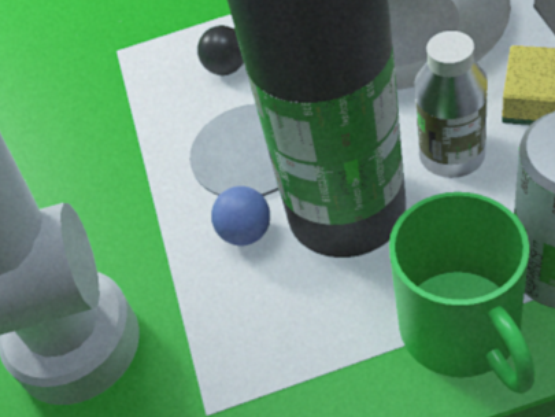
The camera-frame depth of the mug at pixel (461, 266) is 549mm.
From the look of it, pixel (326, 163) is 503mm from the camera.
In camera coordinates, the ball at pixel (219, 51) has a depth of 685mm.
